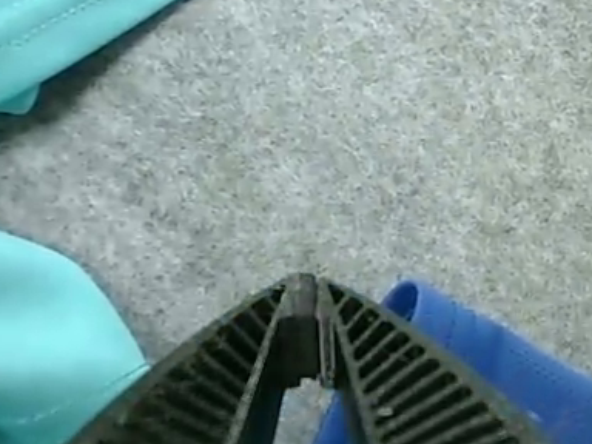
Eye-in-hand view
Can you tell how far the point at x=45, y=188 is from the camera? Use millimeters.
Close to 159 millimeters.
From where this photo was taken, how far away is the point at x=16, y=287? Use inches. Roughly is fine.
Roughly 5 inches.
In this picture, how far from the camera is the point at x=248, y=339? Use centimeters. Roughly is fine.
The camera is 12 centimeters from the point at x=248, y=339.
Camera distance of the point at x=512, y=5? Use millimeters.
It's about 195 millimeters away.
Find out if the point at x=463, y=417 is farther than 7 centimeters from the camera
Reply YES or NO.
YES
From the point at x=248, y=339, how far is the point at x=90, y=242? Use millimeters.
I'd say 58 millimeters.
